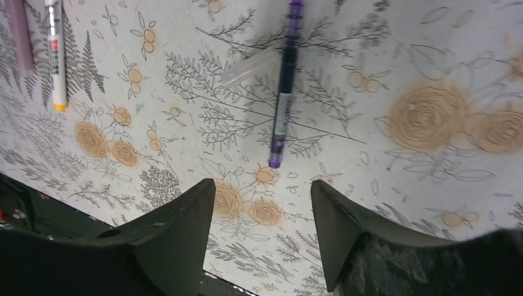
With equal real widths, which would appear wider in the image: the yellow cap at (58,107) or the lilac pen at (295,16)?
the lilac pen
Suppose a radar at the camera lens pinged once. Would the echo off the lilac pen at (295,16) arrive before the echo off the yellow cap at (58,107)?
yes
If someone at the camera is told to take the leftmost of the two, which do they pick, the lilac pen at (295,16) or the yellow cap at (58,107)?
the yellow cap
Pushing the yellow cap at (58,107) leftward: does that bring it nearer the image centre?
no
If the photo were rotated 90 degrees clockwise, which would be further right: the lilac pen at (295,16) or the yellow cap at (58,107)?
the lilac pen
